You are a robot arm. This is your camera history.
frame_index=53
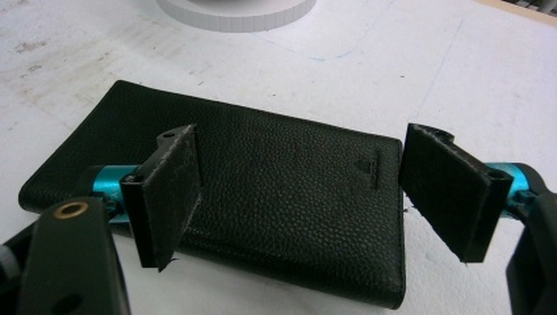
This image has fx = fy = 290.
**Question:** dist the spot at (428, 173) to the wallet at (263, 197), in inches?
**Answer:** About 2.9 inches apart.

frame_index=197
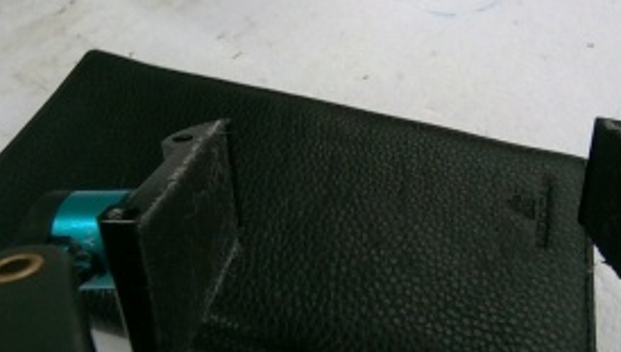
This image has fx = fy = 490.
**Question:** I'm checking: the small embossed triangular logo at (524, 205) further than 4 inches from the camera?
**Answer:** Yep

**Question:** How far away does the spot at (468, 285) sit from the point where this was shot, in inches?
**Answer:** Somewhere near 5.1 inches.

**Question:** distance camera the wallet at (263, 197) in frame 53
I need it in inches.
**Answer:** Roughly 5.5 inches from the viewpoint.

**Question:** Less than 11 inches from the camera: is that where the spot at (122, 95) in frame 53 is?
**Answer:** Yep

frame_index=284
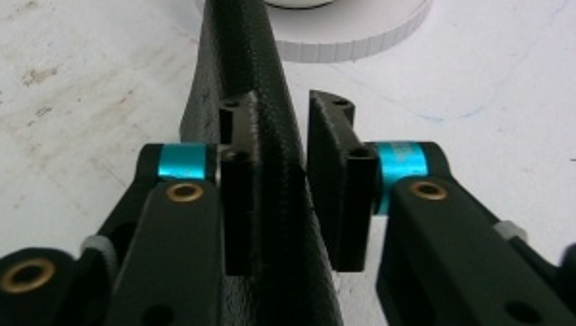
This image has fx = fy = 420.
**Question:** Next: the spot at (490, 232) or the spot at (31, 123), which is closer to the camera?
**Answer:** The spot at (490, 232) is the nearer one.

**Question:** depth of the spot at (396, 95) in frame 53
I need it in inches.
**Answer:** Its depth is about 8.4 inches.

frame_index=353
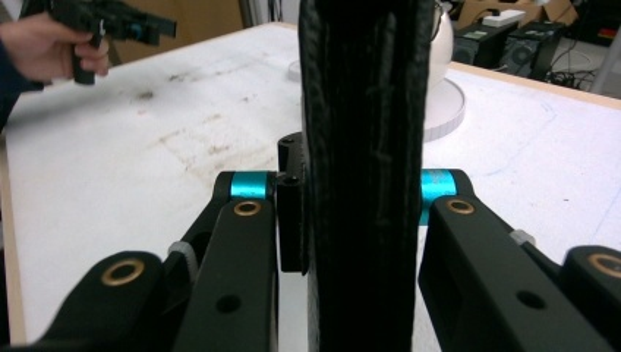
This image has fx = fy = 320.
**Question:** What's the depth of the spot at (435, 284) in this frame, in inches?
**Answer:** The spot at (435, 284) sits about 3.0 inches away.

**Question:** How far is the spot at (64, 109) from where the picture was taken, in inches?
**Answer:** 17.5 inches from the camera.

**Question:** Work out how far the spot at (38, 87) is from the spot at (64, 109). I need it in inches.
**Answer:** That's roughly 1.7 inches.

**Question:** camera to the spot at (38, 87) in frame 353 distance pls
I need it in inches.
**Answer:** It's roughly 16.0 inches from the lens.

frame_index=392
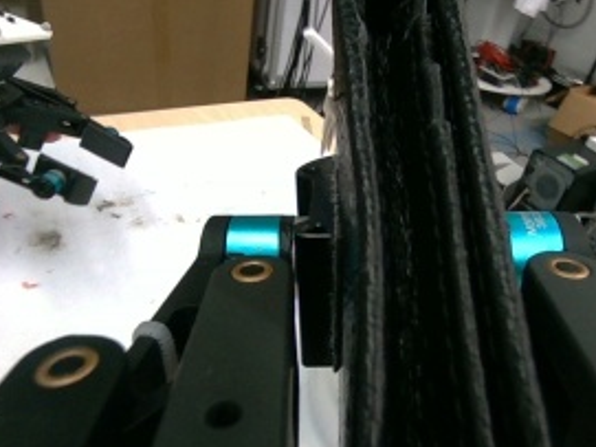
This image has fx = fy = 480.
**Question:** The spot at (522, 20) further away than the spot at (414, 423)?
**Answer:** Yep

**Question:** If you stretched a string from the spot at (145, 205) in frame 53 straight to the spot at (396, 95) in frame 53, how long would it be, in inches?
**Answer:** Just about 7.8 inches.

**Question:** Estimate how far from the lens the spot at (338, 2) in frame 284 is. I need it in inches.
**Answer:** Depth: 10.4 inches.

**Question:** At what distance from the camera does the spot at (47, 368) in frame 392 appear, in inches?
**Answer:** The spot at (47, 368) in frame 392 sits about 2.4 inches away.

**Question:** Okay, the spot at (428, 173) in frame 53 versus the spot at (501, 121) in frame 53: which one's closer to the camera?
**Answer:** The spot at (428, 173) in frame 53, it seems.

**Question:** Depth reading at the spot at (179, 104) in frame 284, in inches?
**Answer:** 9.1 inches.

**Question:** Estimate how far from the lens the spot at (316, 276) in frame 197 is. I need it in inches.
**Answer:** That's 5.3 inches.

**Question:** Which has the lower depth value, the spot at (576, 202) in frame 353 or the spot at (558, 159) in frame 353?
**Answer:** The spot at (576, 202) in frame 353 is nearer.

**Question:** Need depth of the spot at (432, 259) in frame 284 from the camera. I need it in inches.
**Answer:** It's about 2.5 inches away.

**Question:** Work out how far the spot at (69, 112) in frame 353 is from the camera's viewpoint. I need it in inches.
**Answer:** Roughly 17.2 inches from the viewpoint.

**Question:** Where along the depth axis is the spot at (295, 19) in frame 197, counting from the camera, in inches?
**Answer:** The depth is 8.9 inches.

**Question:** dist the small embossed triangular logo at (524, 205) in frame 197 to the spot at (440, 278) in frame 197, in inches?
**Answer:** Roughly 1.4 inches.

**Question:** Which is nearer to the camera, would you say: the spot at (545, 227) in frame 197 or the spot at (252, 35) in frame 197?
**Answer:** The spot at (545, 227) in frame 197, it seems.

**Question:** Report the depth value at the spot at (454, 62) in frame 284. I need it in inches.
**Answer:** The camera is 10.1 inches from the spot at (454, 62) in frame 284.

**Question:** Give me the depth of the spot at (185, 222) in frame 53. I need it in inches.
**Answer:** The spot at (185, 222) in frame 53 sits about 3.6 inches away.

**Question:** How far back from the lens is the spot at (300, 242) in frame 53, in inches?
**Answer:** About 5.0 inches from the camera.

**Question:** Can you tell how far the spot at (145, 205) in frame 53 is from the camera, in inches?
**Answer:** Around 2.7 inches.

